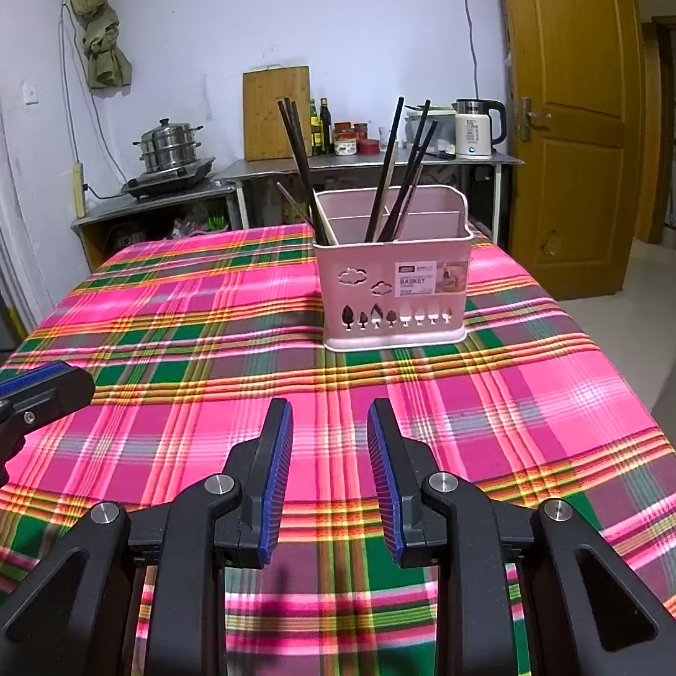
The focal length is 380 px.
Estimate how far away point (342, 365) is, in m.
0.360
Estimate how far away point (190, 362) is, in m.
0.385
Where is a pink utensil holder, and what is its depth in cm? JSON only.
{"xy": [399, 292], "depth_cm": 35.1}
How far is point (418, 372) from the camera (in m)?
0.339
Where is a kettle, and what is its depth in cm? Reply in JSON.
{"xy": [475, 141], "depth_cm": 124.9}
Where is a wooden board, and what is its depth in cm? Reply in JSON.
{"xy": [265, 138], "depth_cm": 161.4}
